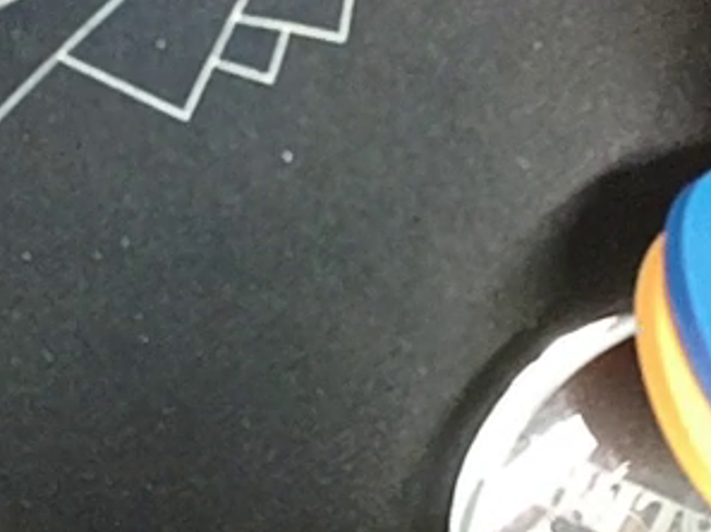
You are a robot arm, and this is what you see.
**Question:** If I'm looking through this camera, how far away is the surface at (x=152, y=485)?
[a] 204 mm
[b] 297 mm
[c] 96 mm
[d] 140 mm
**Answer:** [c]

**Question:** Where along the depth axis is the surface at (x=513, y=243), counting from the camera?
[a] 29 mm
[b] 55 mm
[c] 191 mm
[d] 102 mm
**Answer:** [d]

**Question:** Straight-line distance, the surface at (x=487, y=504) to the surface at (x=472, y=221)?
[a] 37 mm
[b] 66 mm
[c] 21 mm
[d] 118 mm
**Answer:** [a]

**Question:** Along the viewing direction, how far away is the surface at (x=642, y=514)?
[a] 180 mm
[b] 59 mm
[c] 103 mm
[d] 34 mm
**Answer:** [c]

**Question:** camera to the surface at (x=472, y=221) distance pls
[a] 148 mm
[b] 101 mm
**Answer:** [b]

